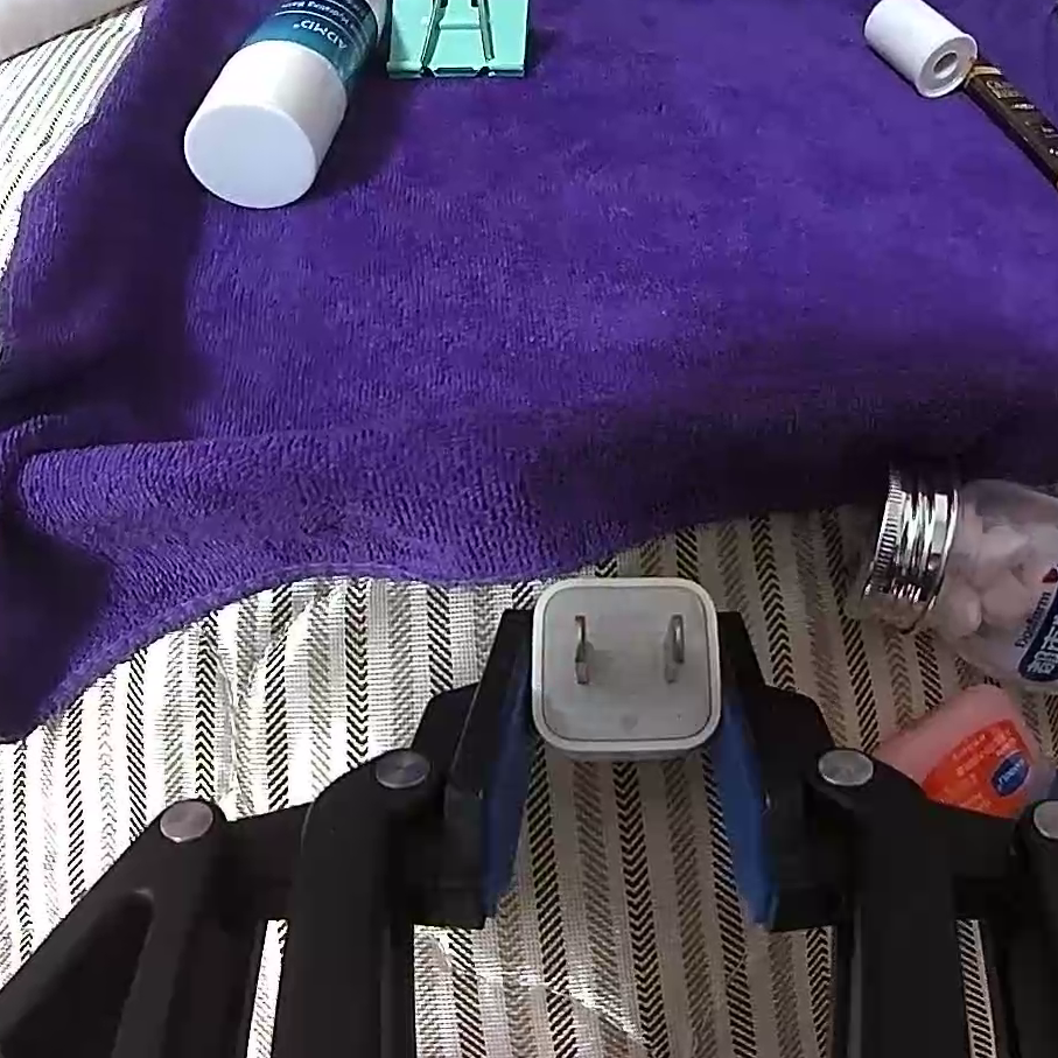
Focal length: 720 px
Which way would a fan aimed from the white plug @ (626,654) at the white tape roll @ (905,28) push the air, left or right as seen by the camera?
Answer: right
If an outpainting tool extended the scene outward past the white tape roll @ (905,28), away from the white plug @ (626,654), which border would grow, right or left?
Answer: right
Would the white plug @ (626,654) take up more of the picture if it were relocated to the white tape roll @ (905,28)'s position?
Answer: no
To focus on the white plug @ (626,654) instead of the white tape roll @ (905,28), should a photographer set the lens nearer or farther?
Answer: nearer
